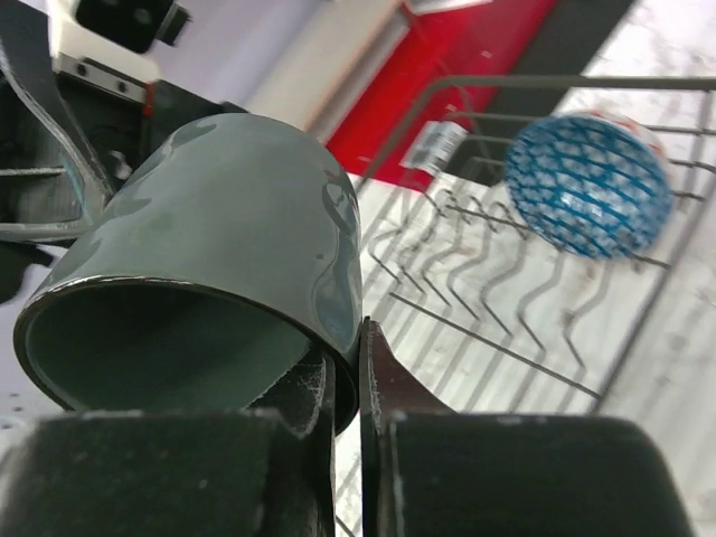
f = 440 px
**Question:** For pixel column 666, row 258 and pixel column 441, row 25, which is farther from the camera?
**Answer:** pixel column 441, row 25

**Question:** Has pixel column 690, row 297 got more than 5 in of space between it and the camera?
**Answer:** yes

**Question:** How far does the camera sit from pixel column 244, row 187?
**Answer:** around 4.7 in

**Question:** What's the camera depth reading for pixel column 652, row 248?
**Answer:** around 13.6 in

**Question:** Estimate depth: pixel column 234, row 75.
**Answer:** around 30.1 in

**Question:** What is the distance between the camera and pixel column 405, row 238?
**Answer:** around 19.6 in

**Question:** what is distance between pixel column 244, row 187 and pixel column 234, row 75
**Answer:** around 29.3 in

